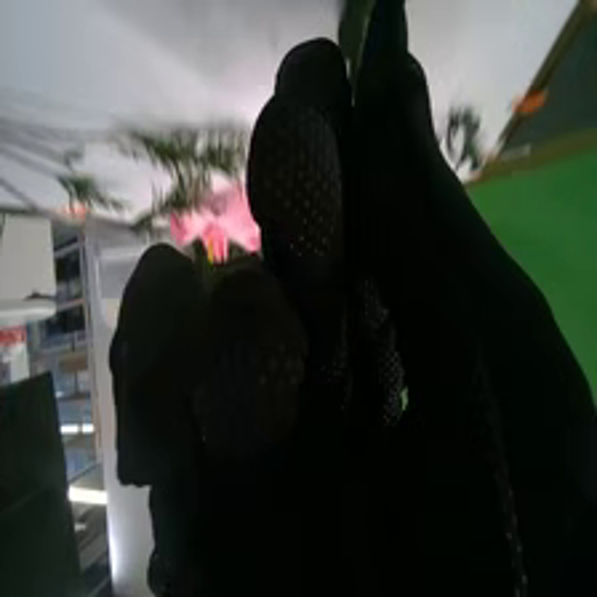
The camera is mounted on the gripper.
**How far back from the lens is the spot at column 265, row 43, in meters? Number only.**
0.111

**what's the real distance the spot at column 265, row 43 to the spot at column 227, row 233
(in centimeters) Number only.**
16.5

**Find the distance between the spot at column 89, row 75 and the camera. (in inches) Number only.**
4.2

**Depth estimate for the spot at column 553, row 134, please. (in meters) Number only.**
0.284

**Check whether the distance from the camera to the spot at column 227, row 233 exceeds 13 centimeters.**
Yes

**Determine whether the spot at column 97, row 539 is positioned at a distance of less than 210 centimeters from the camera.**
No

